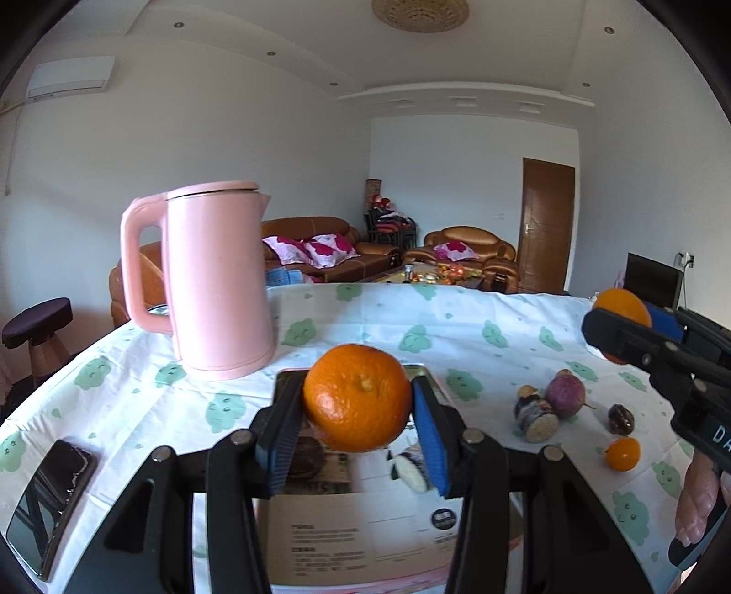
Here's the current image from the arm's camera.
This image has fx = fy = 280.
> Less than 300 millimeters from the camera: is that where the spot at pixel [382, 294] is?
No.
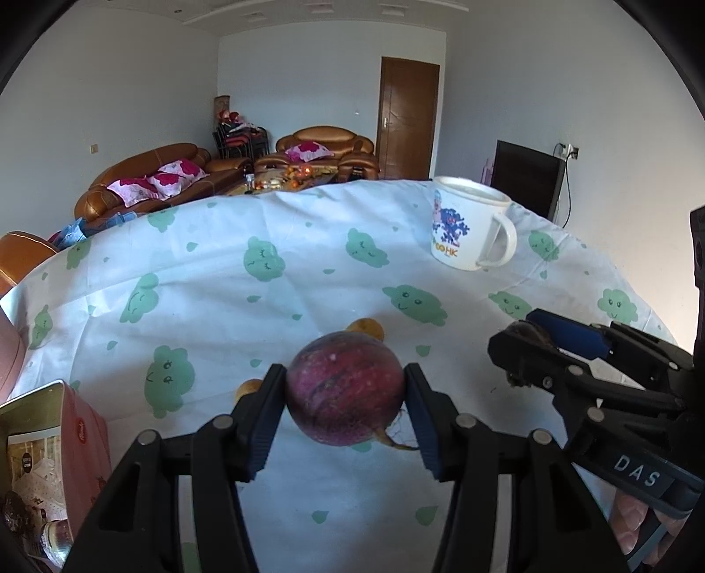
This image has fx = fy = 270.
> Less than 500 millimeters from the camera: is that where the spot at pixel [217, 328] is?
Yes.
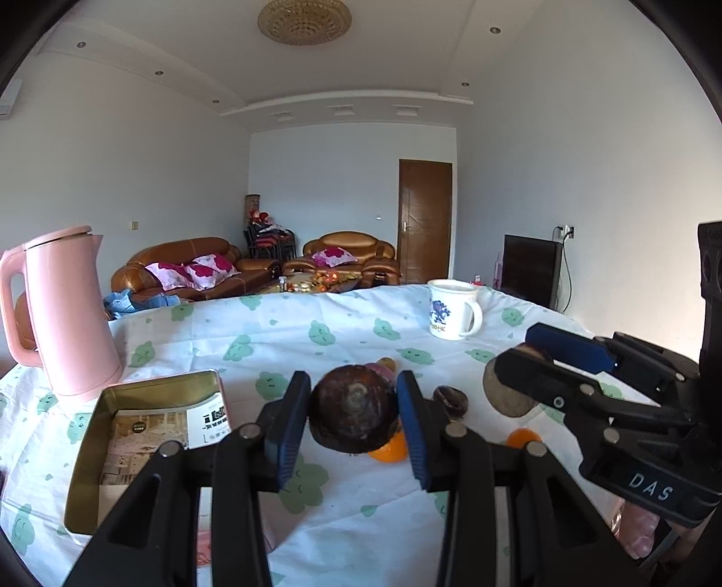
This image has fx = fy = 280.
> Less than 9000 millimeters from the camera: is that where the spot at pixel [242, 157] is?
Yes.
